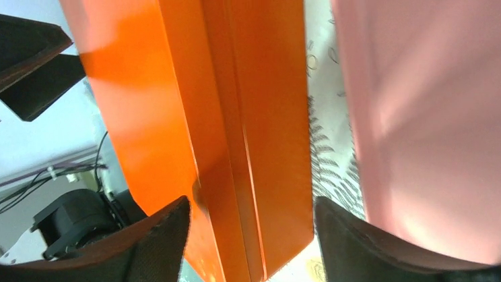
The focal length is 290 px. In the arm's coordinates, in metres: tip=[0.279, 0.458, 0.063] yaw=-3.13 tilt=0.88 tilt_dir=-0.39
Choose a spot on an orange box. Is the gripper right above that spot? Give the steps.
Orange box: pixel (194, 63)
Going straight down, the gripper lands at: (253, 201)
Gap right in the picture: about -0.014 m
Gap up in the picture: about 0.069 m
Picture right, in the arm's axes = (cos(yaw), sin(yaw)) = (cos(-3.13), sin(-3.13)) = (-1.000, -0.012)
Picture up, in the arm's axes = (-sin(yaw), cos(yaw)) = (0.012, -1.000)
Move = gap right * picture right + gap up * picture up = -0.014 * (-1.000, -0.012) + 0.069 * (0.012, -1.000) = (0.015, -0.069) m
New position = tip + move = (0.279, 0.458) + (0.015, -0.069) = (0.294, 0.389) m
Length of the move = sqrt(0.015^2 + (-0.069)^2) = 0.071 m
Lined up (within 0.02 m)? 0.071 >= 0.02, so no
